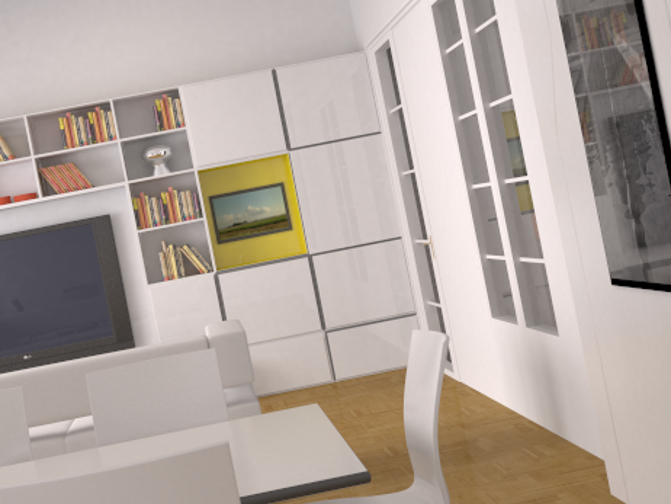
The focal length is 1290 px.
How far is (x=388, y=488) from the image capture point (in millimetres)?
6072

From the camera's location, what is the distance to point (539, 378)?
6717mm

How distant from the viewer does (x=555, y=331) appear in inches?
252

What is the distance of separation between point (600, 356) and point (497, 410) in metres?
2.58

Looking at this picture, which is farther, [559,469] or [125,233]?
[125,233]

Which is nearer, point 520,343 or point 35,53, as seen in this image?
point 520,343

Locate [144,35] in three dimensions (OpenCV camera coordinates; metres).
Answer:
(-1.53, -1.73, 10.19)

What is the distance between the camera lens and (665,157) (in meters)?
3.94

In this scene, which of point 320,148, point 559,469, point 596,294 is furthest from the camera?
point 320,148

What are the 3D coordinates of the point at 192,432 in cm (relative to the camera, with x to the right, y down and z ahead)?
(-46, 58, 412)

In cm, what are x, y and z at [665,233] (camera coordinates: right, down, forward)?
(102, -6, 404)

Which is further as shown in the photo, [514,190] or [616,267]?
[514,190]

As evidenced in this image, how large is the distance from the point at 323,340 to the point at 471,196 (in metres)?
2.82

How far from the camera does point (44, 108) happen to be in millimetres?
10112

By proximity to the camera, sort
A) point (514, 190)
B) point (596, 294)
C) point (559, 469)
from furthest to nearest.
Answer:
point (514, 190) > point (559, 469) > point (596, 294)

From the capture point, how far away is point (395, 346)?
10065 mm

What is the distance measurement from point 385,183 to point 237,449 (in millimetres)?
6512

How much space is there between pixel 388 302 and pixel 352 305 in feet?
0.93

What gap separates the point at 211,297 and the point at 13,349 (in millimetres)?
1610

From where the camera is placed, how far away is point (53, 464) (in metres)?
4.00

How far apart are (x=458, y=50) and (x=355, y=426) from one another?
2363 mm

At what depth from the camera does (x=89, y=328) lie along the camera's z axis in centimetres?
1001

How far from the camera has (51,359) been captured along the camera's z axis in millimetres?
9994
